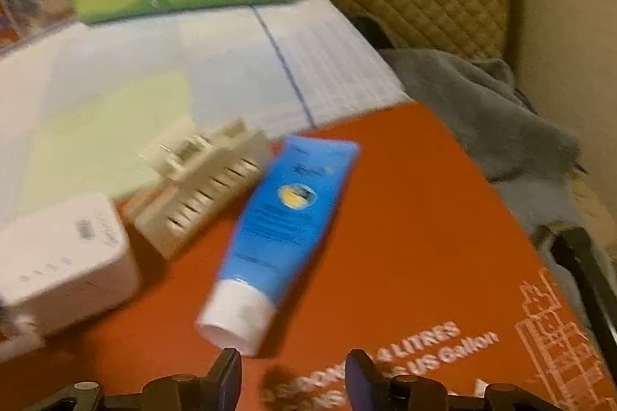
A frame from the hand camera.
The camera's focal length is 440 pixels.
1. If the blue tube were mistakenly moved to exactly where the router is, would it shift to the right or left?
left
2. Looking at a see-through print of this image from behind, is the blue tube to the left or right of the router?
left
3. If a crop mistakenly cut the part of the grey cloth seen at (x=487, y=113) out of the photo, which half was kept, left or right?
left
